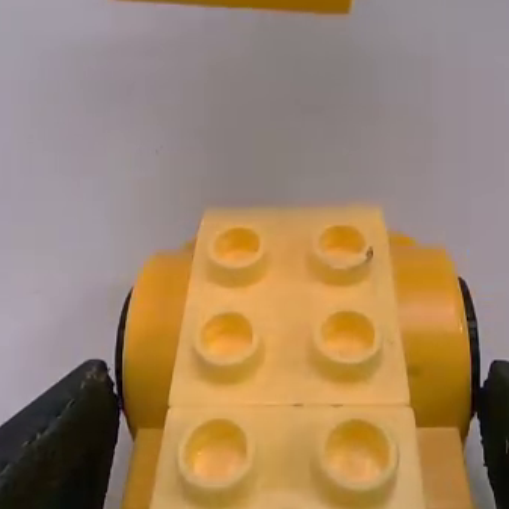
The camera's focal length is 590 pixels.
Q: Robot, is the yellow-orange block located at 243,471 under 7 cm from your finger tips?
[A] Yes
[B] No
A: [A] Yes
